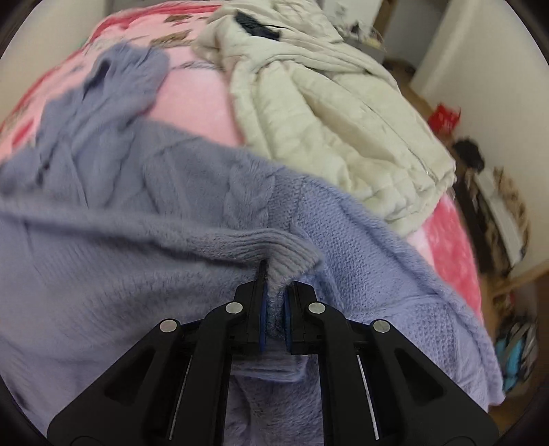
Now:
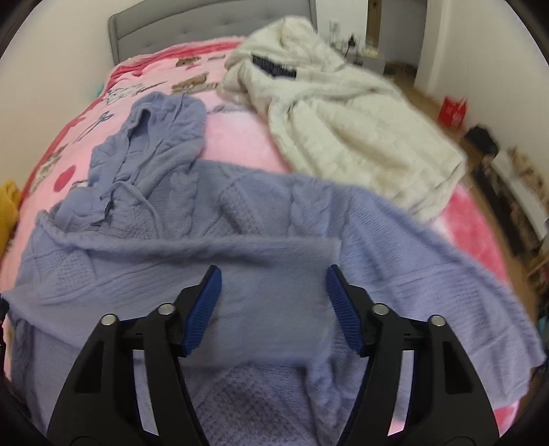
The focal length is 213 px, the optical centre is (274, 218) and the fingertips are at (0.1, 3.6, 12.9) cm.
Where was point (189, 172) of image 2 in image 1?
[124, 130]
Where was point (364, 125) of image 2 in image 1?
[347, 100]
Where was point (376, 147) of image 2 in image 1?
[358, 126]
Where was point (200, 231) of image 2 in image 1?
[118, 204]
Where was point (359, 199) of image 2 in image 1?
[314, 198]
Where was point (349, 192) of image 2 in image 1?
[301, 187]
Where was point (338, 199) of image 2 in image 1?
[283, 196]
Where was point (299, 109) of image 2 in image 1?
[271, 70]
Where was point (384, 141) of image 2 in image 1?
[369, 122]
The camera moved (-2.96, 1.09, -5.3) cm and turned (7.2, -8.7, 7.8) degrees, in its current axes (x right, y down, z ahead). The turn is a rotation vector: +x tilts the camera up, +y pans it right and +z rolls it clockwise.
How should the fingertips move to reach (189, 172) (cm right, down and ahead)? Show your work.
Match in image 1: (124, 130)
Lens distortion: too large to triangulate
Depth ≈ 24.2 cm
Right of the camera ≈ -10.4 cm
Down from the camera ≈ -5.7 cm
From the fingertips = (right, down, depth) - fingertips = (-10.4, -5.7, 24.2) - (0.1, 3.6, 12.9) = (-10.5, -9.3, 11.3) cm
Would closing now pinch that exact spot? no
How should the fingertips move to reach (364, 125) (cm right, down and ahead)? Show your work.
Match in image 1: (347, 100)
Lens distortion: too large to triangulate
Depth ≈ 24.9 cm
Right of the camera ≈ 12.1 cm
Down from the camera ≈ -12.5 cm
From the fingertips = (right, down, depth) - fingertips = (12.1, -12.5, 24.9) - (0.1, 3.6, 12.9) = (12.0, -16.1, 12.0) cm
Would closing now pinch that exact spot? no
